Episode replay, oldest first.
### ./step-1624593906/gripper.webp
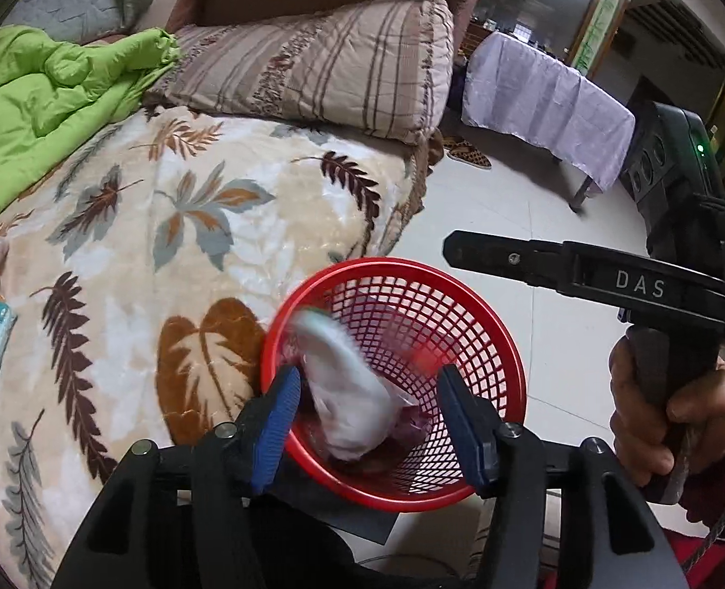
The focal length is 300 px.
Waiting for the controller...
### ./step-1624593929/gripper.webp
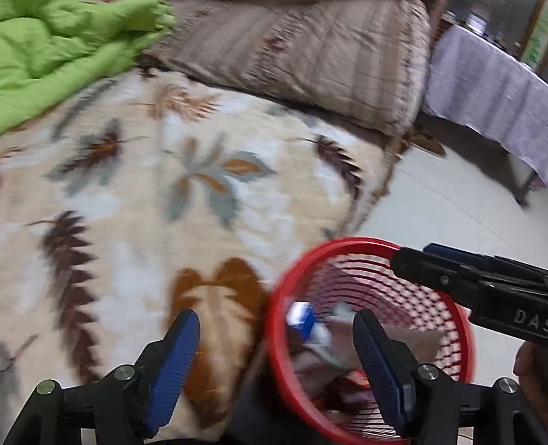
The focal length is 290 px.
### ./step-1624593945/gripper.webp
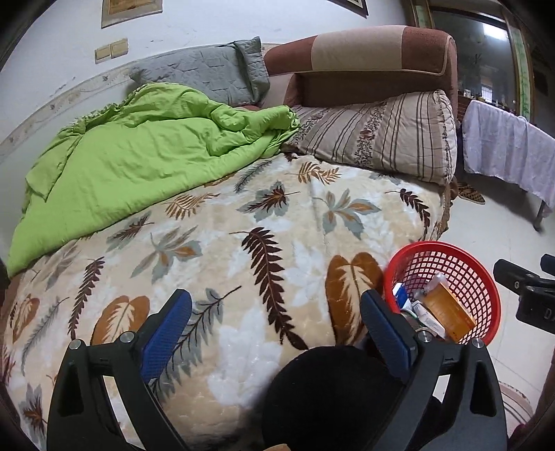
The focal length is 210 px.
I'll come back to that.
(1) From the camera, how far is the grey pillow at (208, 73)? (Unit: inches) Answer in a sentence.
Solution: The grey pillow at (208, 73) appears at a camera distance of 29.1 inches.
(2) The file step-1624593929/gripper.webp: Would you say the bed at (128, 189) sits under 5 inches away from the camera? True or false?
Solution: false
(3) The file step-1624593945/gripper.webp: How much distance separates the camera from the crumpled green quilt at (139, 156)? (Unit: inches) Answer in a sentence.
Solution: The crumpled green quilt at (139, 156) is at a depth of 22.8 inches.
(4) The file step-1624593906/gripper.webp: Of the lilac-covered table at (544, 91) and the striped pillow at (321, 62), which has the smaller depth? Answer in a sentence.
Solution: Of the two, the lilac-covered table at (544, 91) and the striped pillow at (321, 62), the one nearest the camera is the striped pillow.
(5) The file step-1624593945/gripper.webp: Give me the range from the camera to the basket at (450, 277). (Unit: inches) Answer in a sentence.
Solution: Along the camera's viewing axis, the basket at (450, 277) is 11.3 inches out.
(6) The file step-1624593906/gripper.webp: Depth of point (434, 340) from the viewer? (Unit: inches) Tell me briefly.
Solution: Measured from the camera, point (434, 340) is 12.0 inches away.
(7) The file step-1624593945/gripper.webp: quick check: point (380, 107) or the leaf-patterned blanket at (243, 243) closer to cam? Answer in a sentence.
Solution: Of the two, point (380, 107) and the leaf-patterned blanket at (243, 243), the one nearest the camera is the leaf-patterned blanket at (243, 243).
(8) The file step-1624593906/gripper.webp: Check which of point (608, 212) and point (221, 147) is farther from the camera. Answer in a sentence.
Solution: Of point (608, 212) and point (221, 147), the one sitting further away is point (608, 212).
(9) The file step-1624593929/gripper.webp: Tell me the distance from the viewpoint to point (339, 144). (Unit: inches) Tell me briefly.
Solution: Point (339, 144) is at a depth of 16.8 inches.
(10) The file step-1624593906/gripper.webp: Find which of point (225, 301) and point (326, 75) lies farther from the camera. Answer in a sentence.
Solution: Of point (225, 301) and point (326, 75), the one sitting further away is point (326, 75).
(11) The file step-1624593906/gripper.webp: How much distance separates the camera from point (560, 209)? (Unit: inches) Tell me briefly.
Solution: The camera depth at point (560, 209) is 56.8 inches.
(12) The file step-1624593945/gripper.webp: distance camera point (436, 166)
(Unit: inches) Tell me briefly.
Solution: Point (436, 166) lies at roughly 16.1 inches from the camera.
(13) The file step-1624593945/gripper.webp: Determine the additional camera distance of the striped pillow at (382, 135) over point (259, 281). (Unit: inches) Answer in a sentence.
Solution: Seen from the camera, the striped pillow at (382, 135) lies further off than point (259, 281) by about 9.4 inches.
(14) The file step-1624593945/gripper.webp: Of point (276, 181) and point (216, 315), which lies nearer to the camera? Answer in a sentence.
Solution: From the camera's viewpoint, the closer of point (276, 181) and point (216, 315) is point (216, 315).
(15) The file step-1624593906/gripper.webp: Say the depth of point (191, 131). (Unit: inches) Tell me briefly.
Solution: The camera's distance to point (191, 131) comes out to 14.6 inches.
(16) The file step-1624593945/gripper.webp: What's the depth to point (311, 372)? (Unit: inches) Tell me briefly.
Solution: The range from the camera to point (311, 372) is 5.8 inches.
